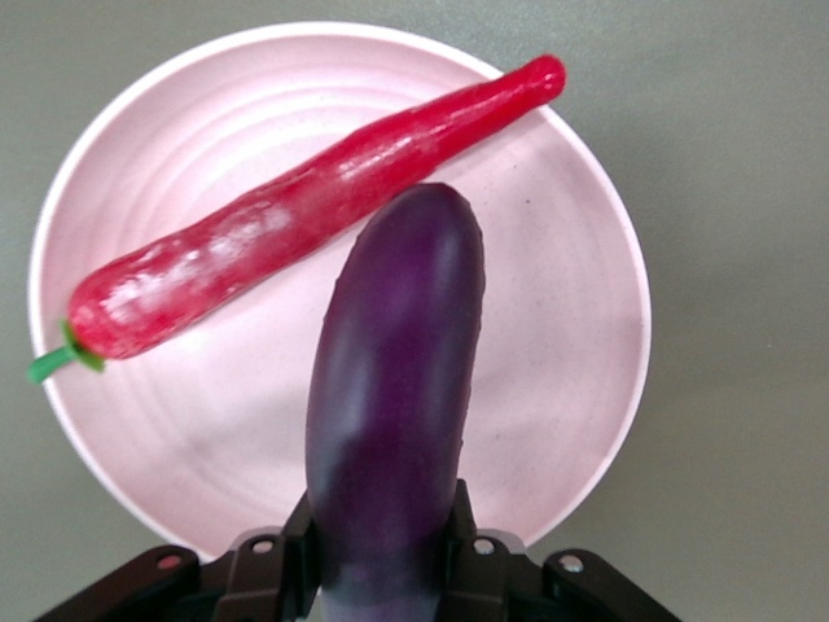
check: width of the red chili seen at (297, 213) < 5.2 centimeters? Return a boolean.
true
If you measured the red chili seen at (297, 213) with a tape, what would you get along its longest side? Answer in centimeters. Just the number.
17.3
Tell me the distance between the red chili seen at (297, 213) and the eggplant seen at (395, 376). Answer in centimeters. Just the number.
6.8
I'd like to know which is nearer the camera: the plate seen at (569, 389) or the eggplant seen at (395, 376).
eggplant
